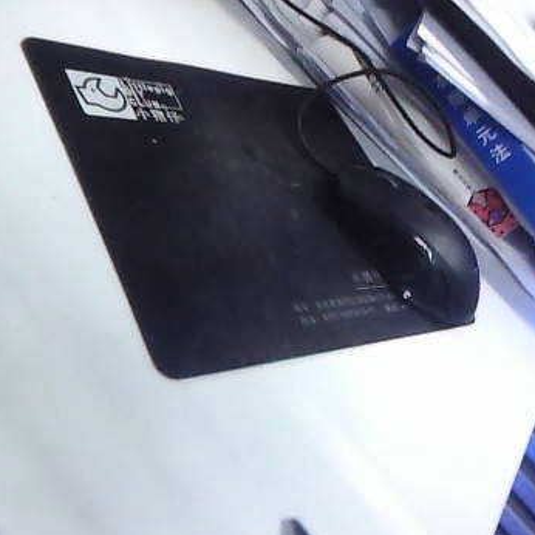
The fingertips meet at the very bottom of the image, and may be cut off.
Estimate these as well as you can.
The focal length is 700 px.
If you want to line up with the mouse at pixel (416, 237), is it a left or a right move?
Answer: right
how much further forward from fingertips to the mouse at pixel (416, 237)
(in centimetres)
Answer: 29.8
